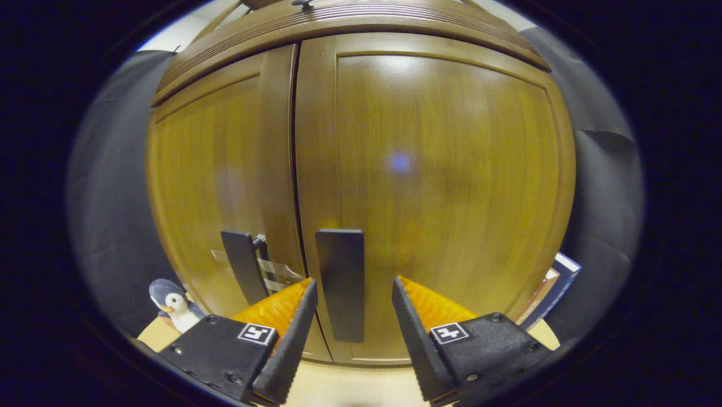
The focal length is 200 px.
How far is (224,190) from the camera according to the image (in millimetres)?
149

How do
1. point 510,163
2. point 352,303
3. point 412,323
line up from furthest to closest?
point 352,303 > point 510,163 > point 412,323

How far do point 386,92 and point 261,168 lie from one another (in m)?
0.117

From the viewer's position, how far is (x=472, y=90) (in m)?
0.102

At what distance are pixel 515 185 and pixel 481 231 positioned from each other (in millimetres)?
52

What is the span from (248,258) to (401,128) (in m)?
0.155

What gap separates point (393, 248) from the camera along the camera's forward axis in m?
0.145

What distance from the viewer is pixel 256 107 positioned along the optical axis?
12.5 centimetres

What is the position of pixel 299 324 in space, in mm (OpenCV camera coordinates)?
(-34, 78, 84)

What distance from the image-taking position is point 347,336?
0.518 ft

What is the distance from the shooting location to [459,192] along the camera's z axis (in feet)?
0.417

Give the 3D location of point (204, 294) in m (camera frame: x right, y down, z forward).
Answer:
(-0.271, 0.180, 0.214)

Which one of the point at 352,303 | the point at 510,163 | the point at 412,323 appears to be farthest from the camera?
the point at 352,303

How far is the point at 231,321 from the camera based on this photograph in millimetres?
64

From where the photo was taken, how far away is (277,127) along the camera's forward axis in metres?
0.130

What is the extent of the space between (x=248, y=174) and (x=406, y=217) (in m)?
0.135

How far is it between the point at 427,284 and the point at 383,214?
0.088 metres

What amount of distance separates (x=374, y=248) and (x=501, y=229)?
0.111 m

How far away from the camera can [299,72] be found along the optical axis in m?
0.112

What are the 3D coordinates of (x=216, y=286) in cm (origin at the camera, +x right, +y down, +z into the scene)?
(-20.8, 13.6, 19.6)

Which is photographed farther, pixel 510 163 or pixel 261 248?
pixel 261 248

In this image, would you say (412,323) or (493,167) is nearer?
(412,323)

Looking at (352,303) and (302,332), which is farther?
(352,303)
